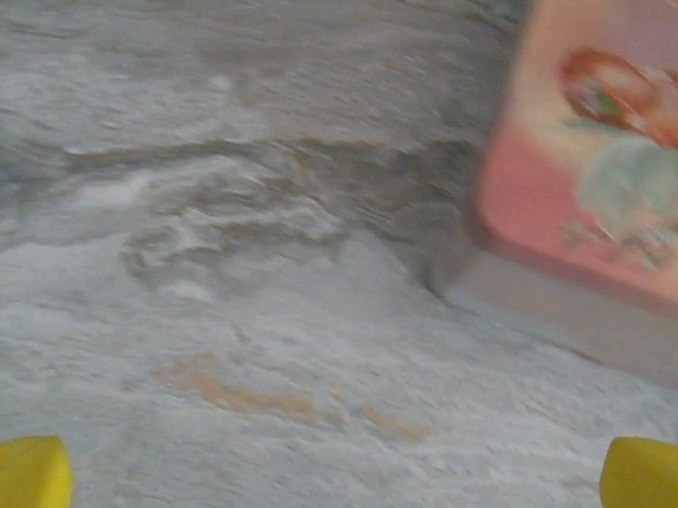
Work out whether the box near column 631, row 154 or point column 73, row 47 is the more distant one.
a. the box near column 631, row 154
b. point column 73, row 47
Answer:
b. point column 73, row 47
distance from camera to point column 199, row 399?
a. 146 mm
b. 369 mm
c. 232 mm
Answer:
c. 232 mm
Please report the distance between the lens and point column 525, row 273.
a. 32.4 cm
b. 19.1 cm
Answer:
b. 19.1 cm
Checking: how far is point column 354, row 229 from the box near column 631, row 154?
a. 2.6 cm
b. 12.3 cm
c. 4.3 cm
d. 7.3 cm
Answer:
b. 12.3 cm
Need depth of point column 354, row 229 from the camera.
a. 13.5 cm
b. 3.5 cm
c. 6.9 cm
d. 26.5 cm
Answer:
d. 26.5 cm
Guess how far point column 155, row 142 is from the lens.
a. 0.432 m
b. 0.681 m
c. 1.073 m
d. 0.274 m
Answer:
d. 0.274 m
